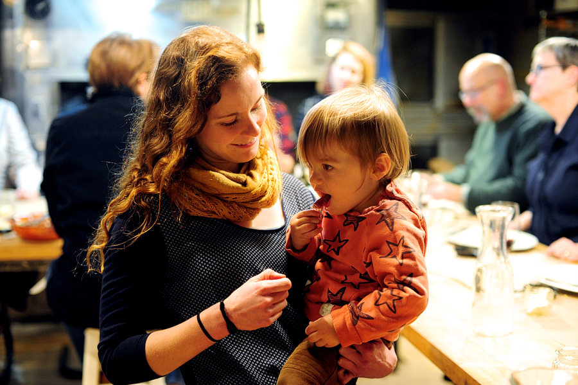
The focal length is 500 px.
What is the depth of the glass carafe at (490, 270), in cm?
124.3
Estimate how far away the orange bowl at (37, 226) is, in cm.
226.6
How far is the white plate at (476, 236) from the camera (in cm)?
200.0
